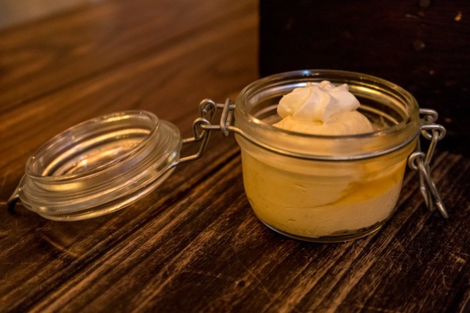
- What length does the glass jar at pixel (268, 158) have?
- 18.7cm.
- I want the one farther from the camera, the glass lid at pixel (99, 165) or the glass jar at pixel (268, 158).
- The glass lid.
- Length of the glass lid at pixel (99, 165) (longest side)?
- 8.5cm.
